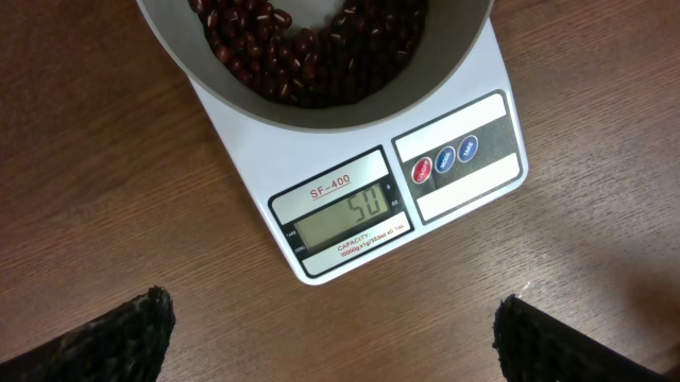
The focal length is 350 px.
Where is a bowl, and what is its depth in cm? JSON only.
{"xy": [457, 16], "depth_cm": 13.7}
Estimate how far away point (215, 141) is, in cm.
19.5
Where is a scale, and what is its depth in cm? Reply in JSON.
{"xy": [355, 190], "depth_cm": 19.0}
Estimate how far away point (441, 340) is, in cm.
23.9
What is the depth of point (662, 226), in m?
0.246
